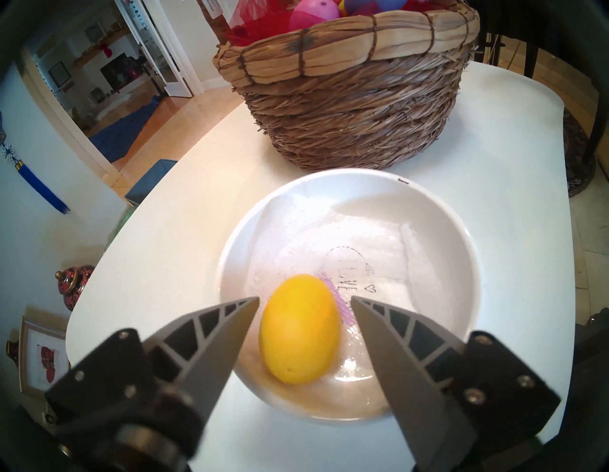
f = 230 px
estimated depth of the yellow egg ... 104 millimeters.
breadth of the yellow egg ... 40 millimeters.
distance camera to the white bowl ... 114 millimeters.
